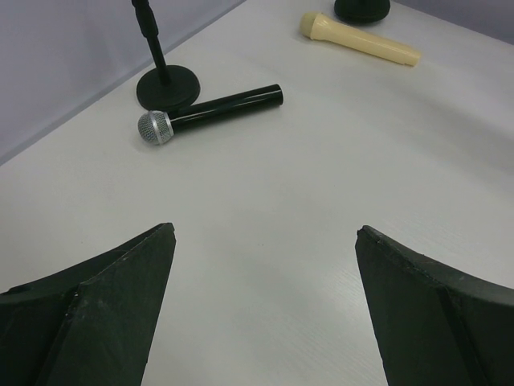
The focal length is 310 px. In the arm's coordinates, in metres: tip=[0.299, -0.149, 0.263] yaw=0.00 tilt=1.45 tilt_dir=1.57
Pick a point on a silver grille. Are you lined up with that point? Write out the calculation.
Silver grille: at (154, 125)
Where the gripper would land if lowered vertically: (272, 329)
Error right in the picture: about -0.166 m
Error up in the picture: about 0.265 m
Picture right, in the arm's axes = (cos(yaw), sin(yaw)) = (cos(0.00), sin(0.00)) = (1.000, 0.000)
Picture up, in the arm's axes = (-sin(yaw), cos(yaw)) = (0.000, 1.000)
Move = error right * picture right + error up * picture up = -0.166 * (1.000, 0.000) + 0.265 * (0.000, 1.000) = (-0.166, 0.265) m
Target = tip + move = (0.299, -0.149) + (-0.166, 0.265) = (0.133, 0.116) m
Length of the move = sqrt((-0.166)^2 + 0.265^2) = 0.313 m
Lined up (within 0.02 m)? 0.313 >= 0.02, so no
